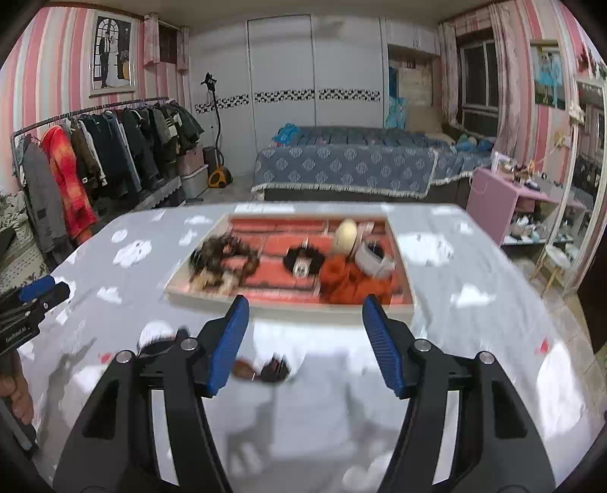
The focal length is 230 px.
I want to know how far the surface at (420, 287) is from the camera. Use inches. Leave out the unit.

11.8

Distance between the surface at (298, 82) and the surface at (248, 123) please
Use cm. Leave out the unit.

98.2

